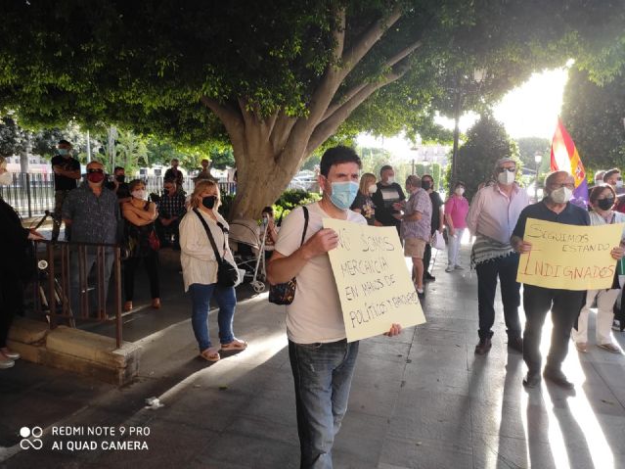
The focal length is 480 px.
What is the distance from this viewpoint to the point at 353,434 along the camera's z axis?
137 inches

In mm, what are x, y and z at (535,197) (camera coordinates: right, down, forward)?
(9883, -1648, 21463)

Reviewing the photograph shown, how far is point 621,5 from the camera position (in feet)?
25.3

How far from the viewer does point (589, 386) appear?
4.37 metres

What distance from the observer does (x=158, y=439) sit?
336 cm

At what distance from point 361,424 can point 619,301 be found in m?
5.21

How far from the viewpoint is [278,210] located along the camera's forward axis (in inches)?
526

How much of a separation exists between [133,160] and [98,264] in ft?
142

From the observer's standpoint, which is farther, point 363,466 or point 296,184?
point 296,184

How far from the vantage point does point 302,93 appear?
9289 mm

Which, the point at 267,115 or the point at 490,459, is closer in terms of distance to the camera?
the point at 490,459

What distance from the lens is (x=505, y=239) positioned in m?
5.07

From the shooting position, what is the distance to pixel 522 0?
7.92 meters

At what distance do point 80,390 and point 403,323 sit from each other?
293 centimetres

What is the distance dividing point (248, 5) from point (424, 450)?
5.96 metres

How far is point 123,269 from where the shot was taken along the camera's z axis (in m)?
7.50

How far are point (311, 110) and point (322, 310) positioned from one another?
26.6 ft

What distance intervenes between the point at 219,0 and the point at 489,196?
4.62 metres

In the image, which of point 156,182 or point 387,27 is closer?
point 387,27

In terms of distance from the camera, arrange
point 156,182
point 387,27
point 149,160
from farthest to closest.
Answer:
point 149,160, point 156,182, point 387,27

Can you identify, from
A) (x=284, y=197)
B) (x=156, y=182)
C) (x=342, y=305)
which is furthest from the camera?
(x=156, y=182)

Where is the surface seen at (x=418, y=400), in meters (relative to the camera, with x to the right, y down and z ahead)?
(0.88, 1.38, 4.03)

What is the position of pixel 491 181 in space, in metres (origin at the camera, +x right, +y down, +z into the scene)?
(1.96, -0.58, 5.31)
